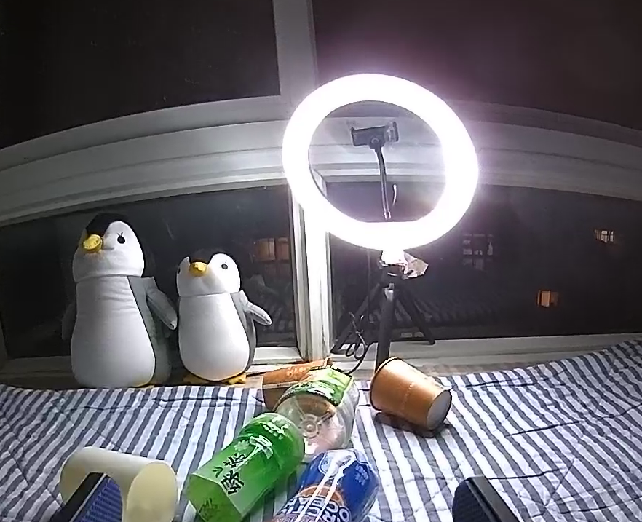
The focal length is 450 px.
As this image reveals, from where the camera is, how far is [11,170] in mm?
698

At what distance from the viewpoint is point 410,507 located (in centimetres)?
36.6

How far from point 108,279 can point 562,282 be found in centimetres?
83.4

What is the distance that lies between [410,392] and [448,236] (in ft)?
1.22

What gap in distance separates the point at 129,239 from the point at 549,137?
73.9cm

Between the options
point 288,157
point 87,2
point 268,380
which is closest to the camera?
point 268,380

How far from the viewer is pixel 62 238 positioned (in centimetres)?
78.2

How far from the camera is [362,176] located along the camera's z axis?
0.71 meters

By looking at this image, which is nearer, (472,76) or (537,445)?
(537,445)

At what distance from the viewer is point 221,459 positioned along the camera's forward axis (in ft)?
1.19

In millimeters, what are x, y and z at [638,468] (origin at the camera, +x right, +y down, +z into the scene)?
(365, 205, 370)

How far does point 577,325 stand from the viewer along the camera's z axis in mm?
827

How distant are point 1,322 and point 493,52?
113.5 centimetres

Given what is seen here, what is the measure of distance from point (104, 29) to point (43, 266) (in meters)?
0.49

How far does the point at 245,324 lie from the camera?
2.332ft

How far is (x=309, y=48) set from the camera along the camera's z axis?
2.304 ft

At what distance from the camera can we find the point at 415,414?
1.647 feet

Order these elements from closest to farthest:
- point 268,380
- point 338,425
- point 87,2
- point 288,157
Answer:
1. point 338,425
2. point 268,380
3. point 288,157
4. point 87,2

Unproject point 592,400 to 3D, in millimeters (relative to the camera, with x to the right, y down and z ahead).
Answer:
(399, 178, 543)

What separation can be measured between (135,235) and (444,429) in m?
0.55

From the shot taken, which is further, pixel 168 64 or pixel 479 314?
pixel 479 314

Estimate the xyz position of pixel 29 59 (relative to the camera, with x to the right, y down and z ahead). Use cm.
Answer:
(-55.9, -44.4, 70.2)

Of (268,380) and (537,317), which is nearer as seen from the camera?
(268,380)
